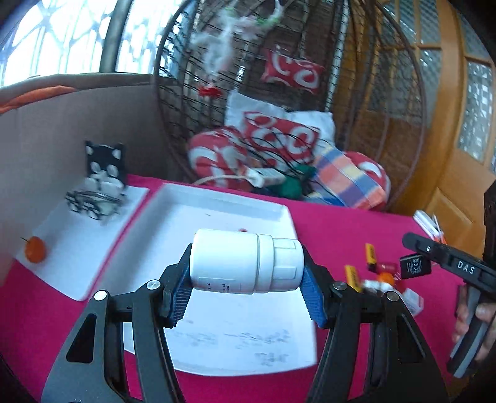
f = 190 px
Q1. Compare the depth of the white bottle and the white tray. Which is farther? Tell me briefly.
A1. The white tray is deeper.

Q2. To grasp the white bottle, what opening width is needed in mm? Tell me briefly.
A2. Around 33 millimeters, I'd say.

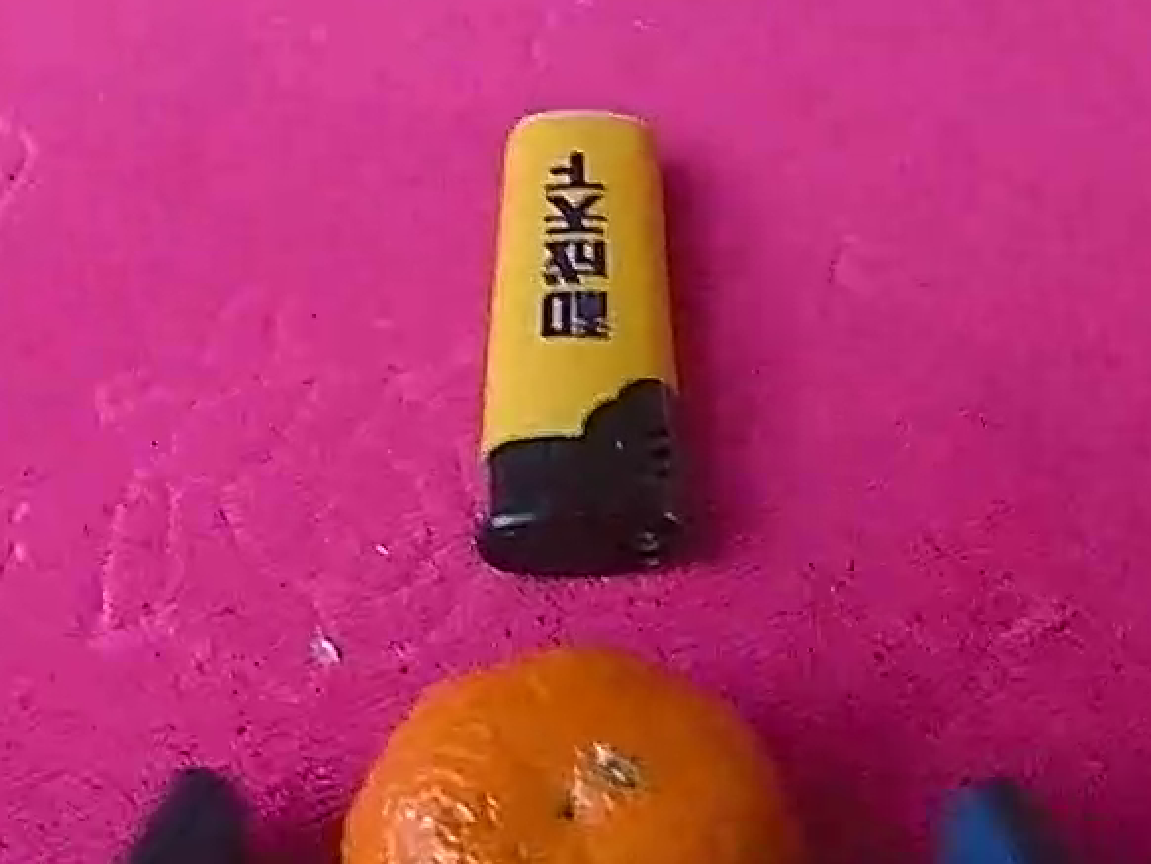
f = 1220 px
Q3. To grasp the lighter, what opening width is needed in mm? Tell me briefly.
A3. Around 25 millimeters, I'd say.

